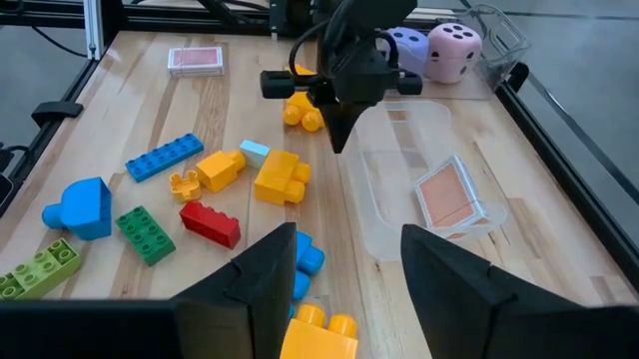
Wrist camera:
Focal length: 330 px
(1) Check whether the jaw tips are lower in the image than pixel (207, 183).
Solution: Yes.
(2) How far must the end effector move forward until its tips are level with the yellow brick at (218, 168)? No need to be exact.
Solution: About 28 cm along the axis.
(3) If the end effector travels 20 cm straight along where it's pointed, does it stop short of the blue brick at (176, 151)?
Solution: yes
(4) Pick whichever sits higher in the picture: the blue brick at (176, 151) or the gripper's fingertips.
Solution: The blue brick at (176, 151) is higher in the picture.
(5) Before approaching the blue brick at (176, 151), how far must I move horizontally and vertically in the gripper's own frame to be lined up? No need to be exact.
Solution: Aligning the claw with the blue brick at (176, 151) in the gripper frame takes 20 cm to the left and 6 cm down.
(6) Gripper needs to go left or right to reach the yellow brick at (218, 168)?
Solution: From what I can see, left.
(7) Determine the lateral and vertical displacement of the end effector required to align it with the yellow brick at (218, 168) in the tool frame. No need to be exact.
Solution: Shift 14 cm to the left and 7 cm down.
